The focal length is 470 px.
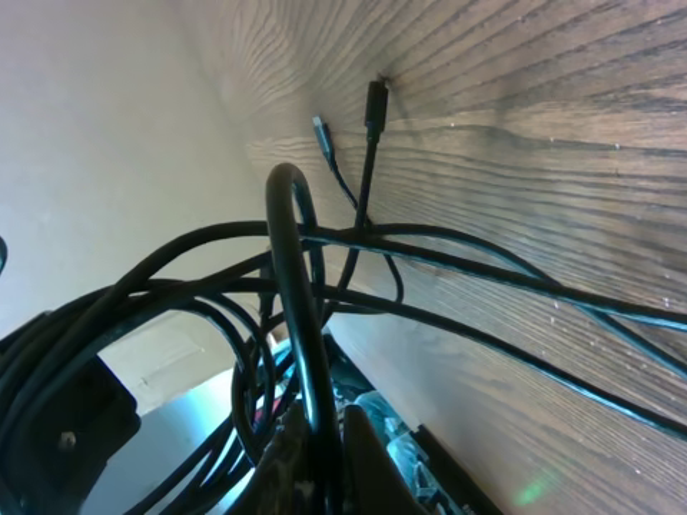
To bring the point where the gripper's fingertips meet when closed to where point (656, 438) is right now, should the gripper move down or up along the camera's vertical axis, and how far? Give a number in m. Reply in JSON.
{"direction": "down", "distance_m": 0.033}

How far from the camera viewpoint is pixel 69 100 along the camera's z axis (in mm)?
725

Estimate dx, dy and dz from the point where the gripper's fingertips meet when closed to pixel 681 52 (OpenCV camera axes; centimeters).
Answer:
(7.7, -8.0, 0.8)

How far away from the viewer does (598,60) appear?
12.2 centimetres

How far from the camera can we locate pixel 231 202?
831 mm

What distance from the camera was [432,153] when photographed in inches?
8.73

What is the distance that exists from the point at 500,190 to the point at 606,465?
0.136 meters

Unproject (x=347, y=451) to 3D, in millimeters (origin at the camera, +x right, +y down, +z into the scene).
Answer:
(1, 30, 73)

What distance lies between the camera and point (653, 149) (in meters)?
0.120

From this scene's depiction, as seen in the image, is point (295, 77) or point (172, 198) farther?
point (172, 198)

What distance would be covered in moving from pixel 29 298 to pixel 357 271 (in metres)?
0.610

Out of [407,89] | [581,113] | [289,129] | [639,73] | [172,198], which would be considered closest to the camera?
[639,73]

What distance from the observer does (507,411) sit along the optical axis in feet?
0.935

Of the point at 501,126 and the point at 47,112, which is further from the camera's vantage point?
the point at 47,112

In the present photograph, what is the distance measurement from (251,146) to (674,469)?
0.651 m

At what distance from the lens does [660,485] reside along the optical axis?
183 mm

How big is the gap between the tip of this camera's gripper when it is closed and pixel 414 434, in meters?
0.487

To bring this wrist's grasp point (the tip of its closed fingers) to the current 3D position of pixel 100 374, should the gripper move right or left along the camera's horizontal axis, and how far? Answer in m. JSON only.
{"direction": "left", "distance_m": 0.113}

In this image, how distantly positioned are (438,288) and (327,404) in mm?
223

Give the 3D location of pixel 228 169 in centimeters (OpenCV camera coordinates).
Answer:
(-20.4, -15.6, 81.9)

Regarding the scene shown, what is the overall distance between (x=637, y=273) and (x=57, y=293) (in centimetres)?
84.8

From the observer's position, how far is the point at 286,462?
2.61 inches

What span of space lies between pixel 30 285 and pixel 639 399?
854mm

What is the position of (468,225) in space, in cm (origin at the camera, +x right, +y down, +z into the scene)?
(6.0, -1.5, 22.4)

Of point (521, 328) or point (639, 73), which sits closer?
point (639, 73)

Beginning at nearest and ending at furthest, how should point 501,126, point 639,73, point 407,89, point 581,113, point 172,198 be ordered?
point 639,73, point 581,113, point 501,126, point 407,89, point 172,198

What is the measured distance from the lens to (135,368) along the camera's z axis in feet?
2.739
